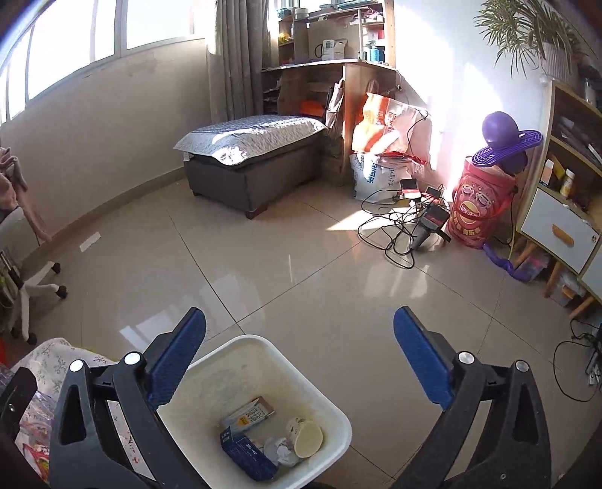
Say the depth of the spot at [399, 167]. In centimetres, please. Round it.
The depth is 99cm.

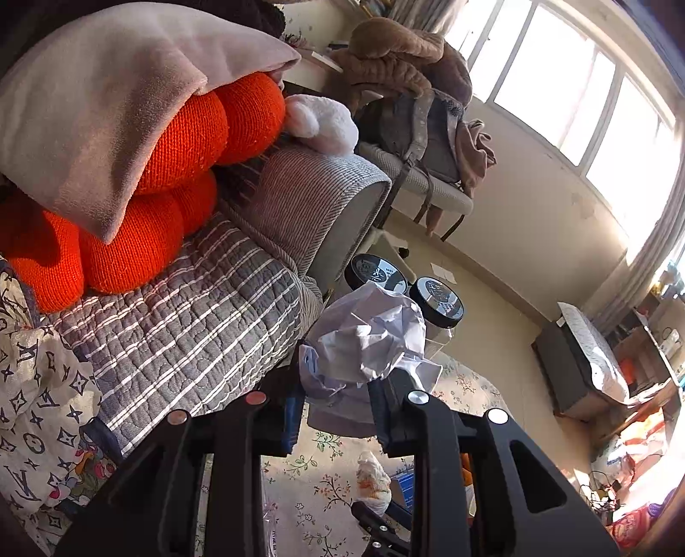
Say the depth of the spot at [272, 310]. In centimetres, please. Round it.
The depth is 30cm.

